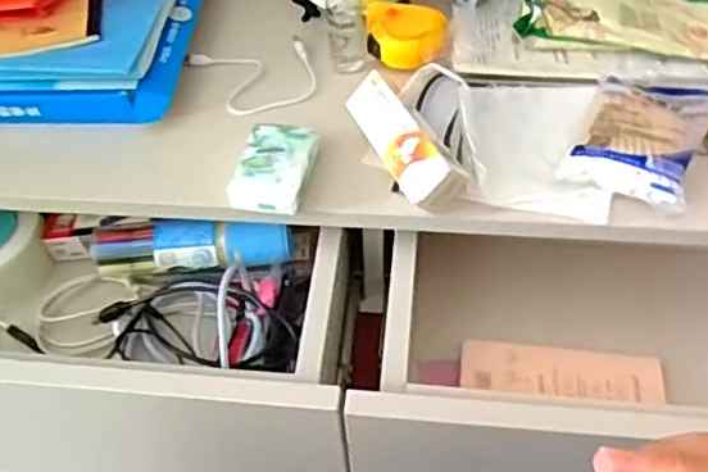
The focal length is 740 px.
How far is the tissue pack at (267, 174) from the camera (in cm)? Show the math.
Opposite edges: (288, 125), (257, 212)
Physical size ≈ 7.6 cm
Size in the image = √((288 − 257)² + (212 − 125)²) = 92 px
Depth = focal length × physical size / size in the image = 740 × 7.6 / 92 = 61.1 cm
